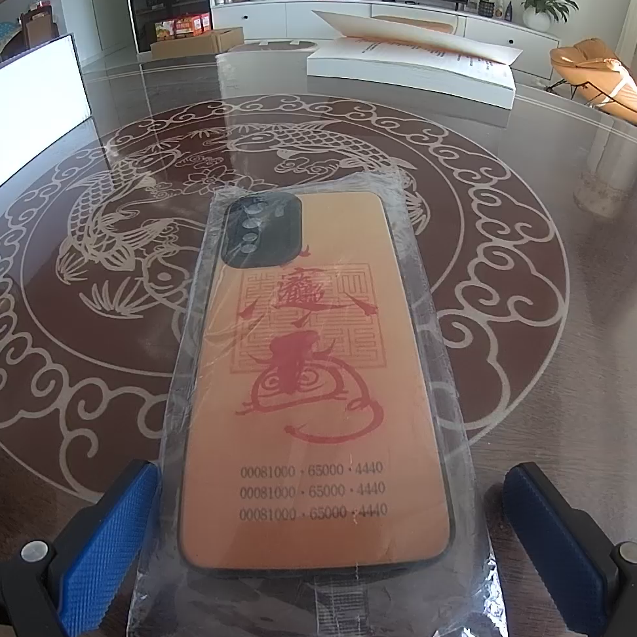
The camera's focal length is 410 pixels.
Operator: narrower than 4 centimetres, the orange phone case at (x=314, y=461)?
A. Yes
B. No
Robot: B.
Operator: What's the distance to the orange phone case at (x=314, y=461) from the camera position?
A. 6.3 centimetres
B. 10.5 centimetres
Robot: B.
